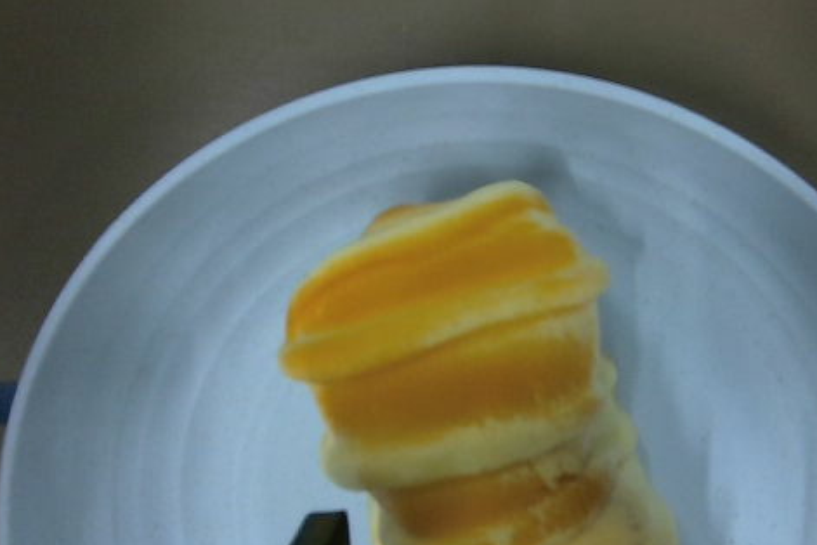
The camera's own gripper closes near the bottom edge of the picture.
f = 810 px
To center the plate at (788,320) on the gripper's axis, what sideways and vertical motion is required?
Right 1.8 in, up 1.4 in
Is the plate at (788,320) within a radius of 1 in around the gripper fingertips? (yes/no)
No
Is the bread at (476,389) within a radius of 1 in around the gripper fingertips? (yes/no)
No
